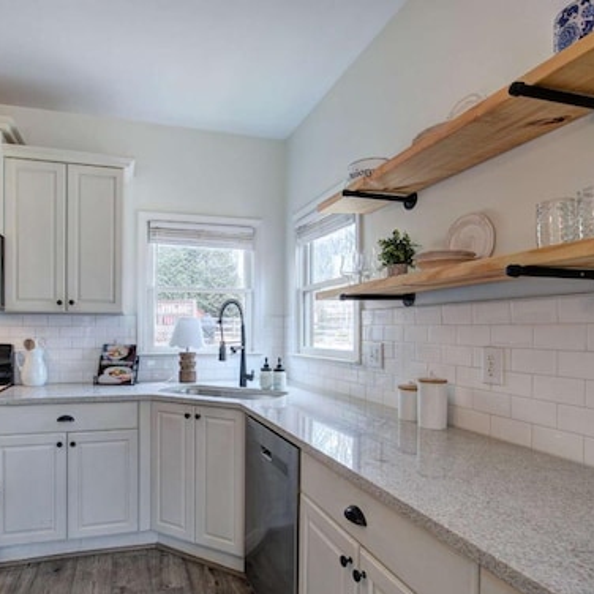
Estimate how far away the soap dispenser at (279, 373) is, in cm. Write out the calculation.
Edges: (279, 356), (280, 391)
Actual span ≈ 22.1 cm
Apparent span = √((280 − 279)² + (391 − 356)²) = 35 px
Focal length ≈ 440 px
Depth = focal length × actual span ÷ apparent span = 440 × 22.1 ÷ 35 = 277.8 cm
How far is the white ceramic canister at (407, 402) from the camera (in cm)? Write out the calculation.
Edges: (408, 382), (408, 421)
Actual span ≈ 16.0 cm
Apparent span = 421 − 382 = 39 px
Depth = focal length × actual span ÷ apparent span = 440 × 16.0 ÷ 39 = 180.5 cm
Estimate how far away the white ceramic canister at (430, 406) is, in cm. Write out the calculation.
Edges: (433, 377), (433, 430)
Actual span ≈ 19.6 cm
Apparent span = 430 − 377 = 53 px
Depth = focal length × actual span ÷ apparent span = 440 × 19.6 ÷ 53 = 162.7 cm
